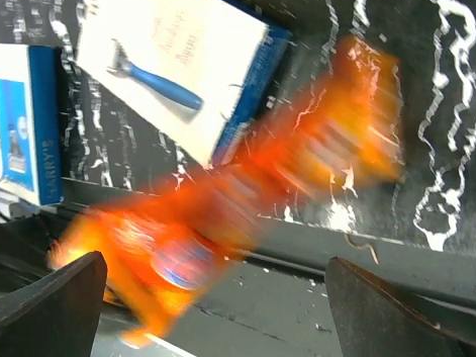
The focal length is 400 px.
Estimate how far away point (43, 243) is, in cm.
52.8
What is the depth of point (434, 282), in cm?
26.1
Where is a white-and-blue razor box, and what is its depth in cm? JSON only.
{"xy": [17, 72], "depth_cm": 45.4}
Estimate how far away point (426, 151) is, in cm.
23.9
